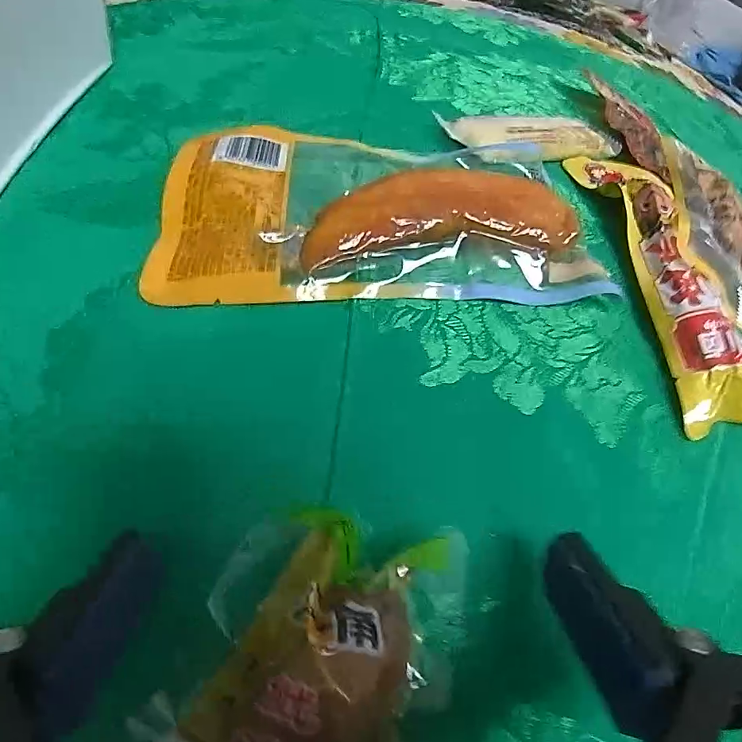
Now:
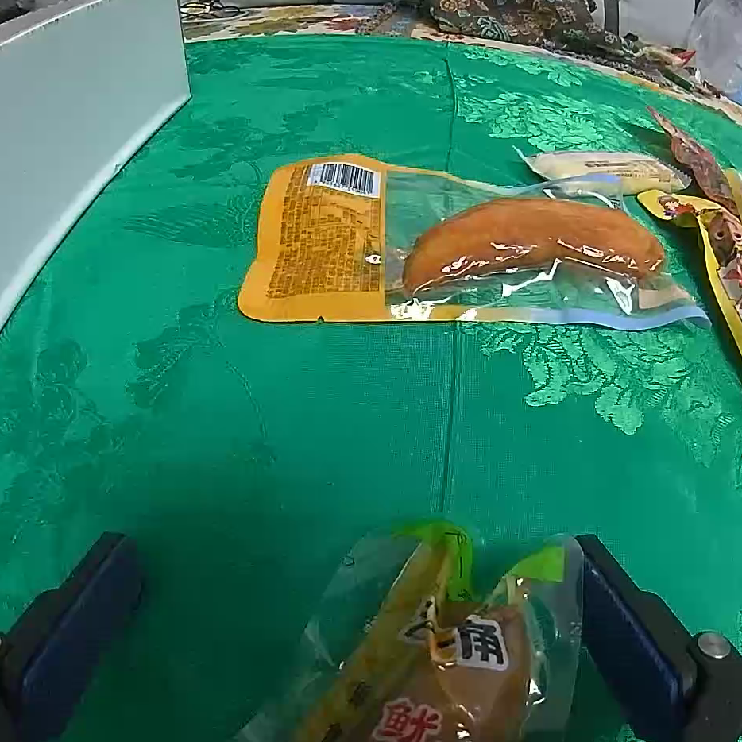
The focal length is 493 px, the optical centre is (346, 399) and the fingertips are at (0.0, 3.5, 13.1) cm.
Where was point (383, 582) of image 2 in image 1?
[274, 566]
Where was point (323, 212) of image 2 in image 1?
[225, 189]
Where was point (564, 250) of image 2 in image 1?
[470, 224]
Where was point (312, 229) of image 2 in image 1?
[214, 207]
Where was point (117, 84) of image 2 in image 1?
[35, 60]
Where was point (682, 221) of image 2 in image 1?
[607, 190]
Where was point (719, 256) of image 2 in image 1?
[643, 228]
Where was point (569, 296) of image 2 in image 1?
[473, 271]
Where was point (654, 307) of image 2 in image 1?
[565, 281]
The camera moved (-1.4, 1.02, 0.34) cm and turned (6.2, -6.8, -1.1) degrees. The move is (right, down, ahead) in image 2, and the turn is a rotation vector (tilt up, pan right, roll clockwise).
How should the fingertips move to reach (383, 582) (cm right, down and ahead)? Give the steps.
Same point in image 1: (274, 566)
Lens distortion: too large to triangulate
Estimated depth ≈ 10.8 cm
Right of the camera ≈ 0.8 cm
Down from the camera ≈ 4.2 cm
From the fingertips = (right, down, depth) - fingertips = (0.8, 4.2, 10.8) - (0.0, 3.5, 13.1) = (0.8, 0.7, -2.3) cm
Between the fingers? yes
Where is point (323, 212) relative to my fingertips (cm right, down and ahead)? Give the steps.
Same point in image 1: (225, 189)
Lens distortion: too large to triangulate
Estimated depth ≈ 17.6 cm
Right of the camera ≈ -0.9 cm
Down from the camera ≈ -7.1 cm
From the fingertips = (right, down, depth) - fingertips = (-0.9, -7.1, 17.6) - (0.0, 3.5, 13.1) = (-0.9, -10.6, 4.5) cm
Between the fingers? no
